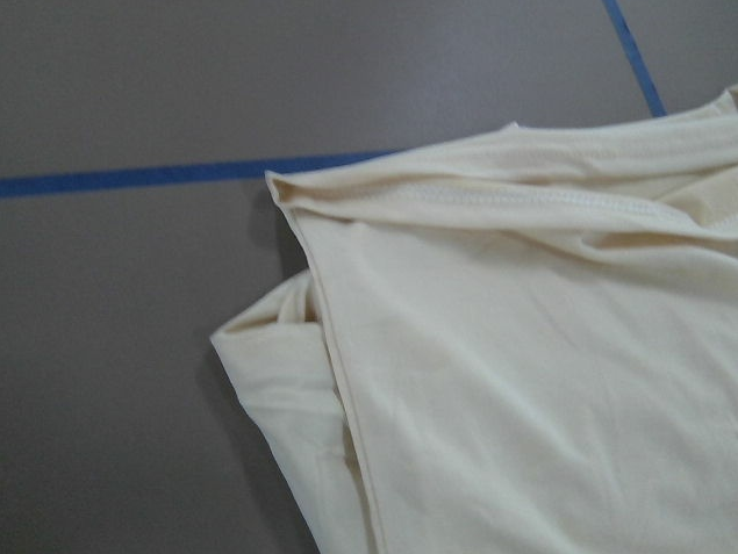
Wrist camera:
I'd like to know the distance between the spot at <455, 43> and the spot at <45, 523>.
Options: 31 cm | 48 cm | 20 cm | 13 cm
31 cm
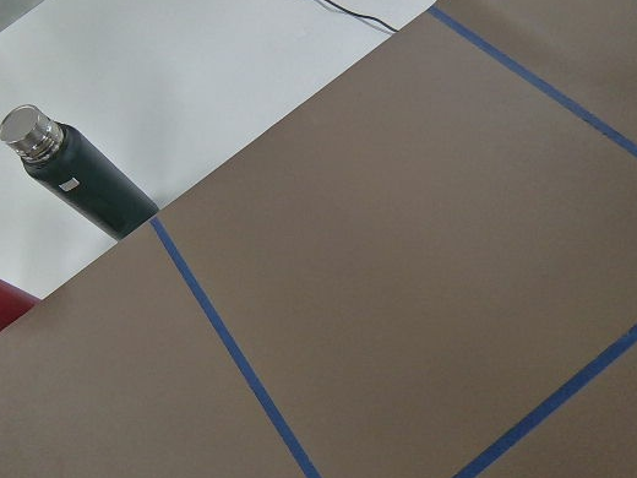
I'd like to know the distance between the spot at <343, 326> and the spot at <190, 183>.
Options: 24 cm | 37 cm
37 cm
